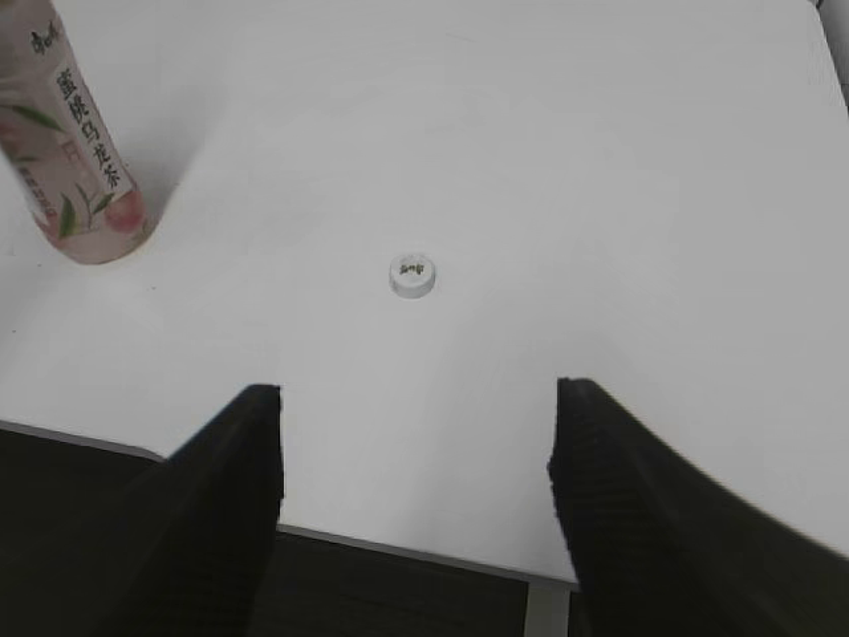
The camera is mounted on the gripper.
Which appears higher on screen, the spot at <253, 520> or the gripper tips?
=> the gripper tips
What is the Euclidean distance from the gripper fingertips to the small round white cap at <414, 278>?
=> 11.8 inches
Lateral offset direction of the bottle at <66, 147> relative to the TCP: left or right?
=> left
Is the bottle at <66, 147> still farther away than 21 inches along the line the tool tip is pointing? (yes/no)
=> no
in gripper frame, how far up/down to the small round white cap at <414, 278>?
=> down 3.6 inches
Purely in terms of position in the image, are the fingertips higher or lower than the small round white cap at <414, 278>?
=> lower
